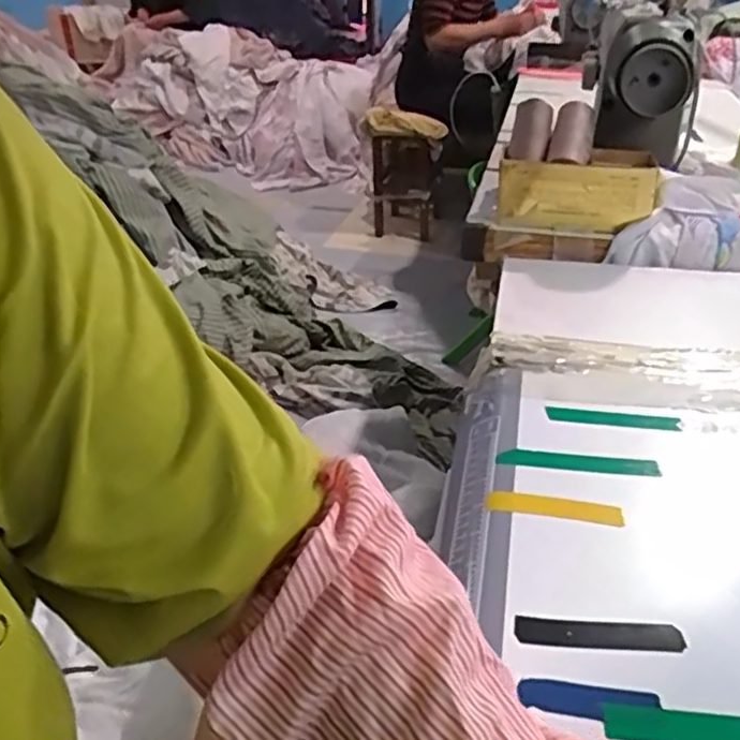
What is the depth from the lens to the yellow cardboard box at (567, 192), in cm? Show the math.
Edges: (498, 193), (655, 202)
Actual size parallel to the image plane ≈ 18.2 cm
Size in pixels = √((655 - 498)² + (202 - 193)²) = 157 px
Focal length ≈ 730 px
Distance from the camera = focal length · actual size / size in pixels = 730 · 18.2 / 157 = 84.6 cm
